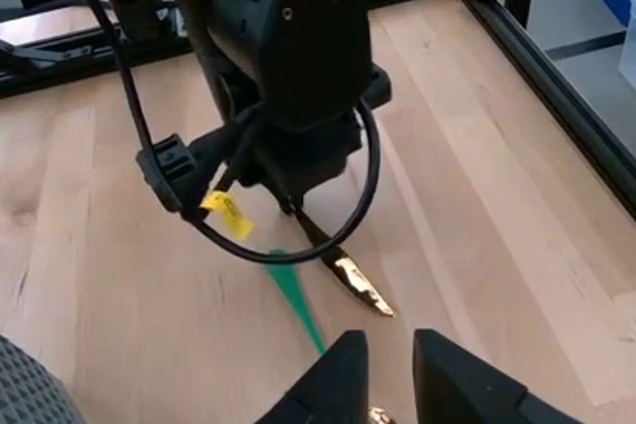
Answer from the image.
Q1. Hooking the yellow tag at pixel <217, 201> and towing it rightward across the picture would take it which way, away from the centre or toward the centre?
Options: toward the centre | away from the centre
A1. toward the centre

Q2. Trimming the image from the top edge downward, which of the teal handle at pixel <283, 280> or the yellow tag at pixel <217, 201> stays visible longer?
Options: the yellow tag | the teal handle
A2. the teal handle

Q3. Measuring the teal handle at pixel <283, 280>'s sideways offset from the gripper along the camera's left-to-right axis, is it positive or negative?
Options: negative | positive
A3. negative

